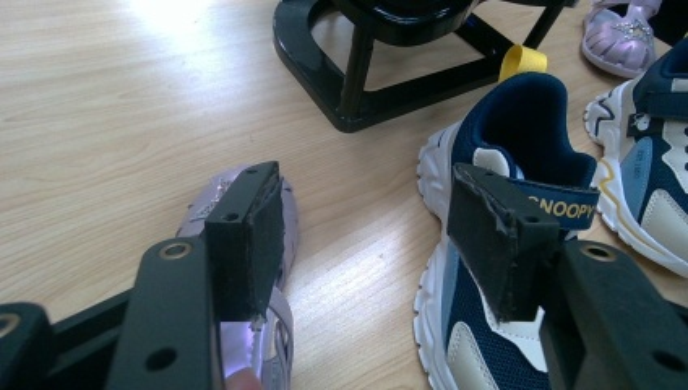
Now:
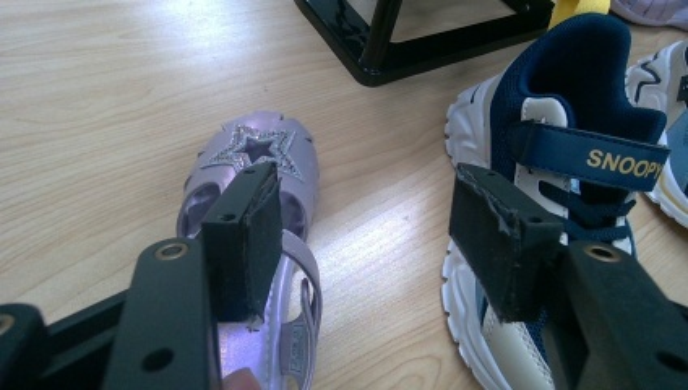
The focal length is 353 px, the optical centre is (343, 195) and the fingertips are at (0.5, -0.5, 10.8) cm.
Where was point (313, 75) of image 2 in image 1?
[295, 124]
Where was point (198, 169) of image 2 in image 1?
[187, 222]
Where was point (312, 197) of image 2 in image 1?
[291, 243]
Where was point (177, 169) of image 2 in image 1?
[170, 219]
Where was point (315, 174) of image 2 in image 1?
[294, 221]
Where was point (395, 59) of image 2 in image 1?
[369, 106]
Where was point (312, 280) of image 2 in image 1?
[284, 323]
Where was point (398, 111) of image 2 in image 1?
[373, 154]
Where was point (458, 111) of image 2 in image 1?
[427, 153]
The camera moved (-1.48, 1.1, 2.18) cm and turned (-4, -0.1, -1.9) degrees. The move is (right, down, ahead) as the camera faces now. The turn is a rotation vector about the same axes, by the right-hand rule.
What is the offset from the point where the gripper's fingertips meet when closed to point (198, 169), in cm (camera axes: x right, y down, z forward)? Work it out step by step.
Match in image 1: (187, 222)
Lens distortion: small
With the camera's turn undone = (187, 222) rotated by (4, 0.1, 1.9) degrees = (188, 192)
Parallax in y = 192 - 169 = 23 px
Pixels from centre = 192 - 195 = -3 px
Depth = (focal length × move down - pixels from centre × move ahead) / parallax = (353 × 1.1 - (-3) × 2.18) / 23 = (388.3 - (-6.54)) / 23 = 394.84 / 23 = 17.2 cm
Right of the camera = (x - centre x) × depth / focal length = (198 - 343) × 17.2 / 353 = -7.1 cm
Down from the camera = (y - centre y) × depth / focal length = (169 - 195) × 17.2 / 353 = -1.3 cm
From the fingertips = (right, down, depth) - fingertips = (-7.1, -1.3, 17.2) - (0.5, -0.5, 10.8) = (-7.6, -0.8, 6.4) cm
Would the fingertips close on that exact spot? no
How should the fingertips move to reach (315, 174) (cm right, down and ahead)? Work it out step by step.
Match in image 1: (294, 221)
Lens distortion: small
With the camera's turn undone = (294, 221) rotated by (4, 0.1, 1.9) degrees = (294, 195)
Parallax in x = 294 - 315 = -21 px
Pixels from centre = 294 - 343 = -49 px
Depth = (focal length × move right - pixels from centre × move ahead) / parallax = (353 × (-1.48) - (-49) × 2.18) / (-21) = (-522.44 - (-106.82)) / (-21) = -415.62 / (-21) = 19.8 cm
Right of the camera = (x - centre x) × depth / focal length = (315 - 343) × 19.8 / 353 = -1.6 cm
Down from the camera = (y - centre y) × depth / focal length = (174 - 195) × 19.8 / 353 = -1.2 cm
From the fingertips = (right, down, depth) - fingertips = (-1.6, -1.2, 19.8) - (0.5, -0.5, 10.8) = (-2.1, -0.7, 9.0) cm
Would the fingertips close on that exact spot? no
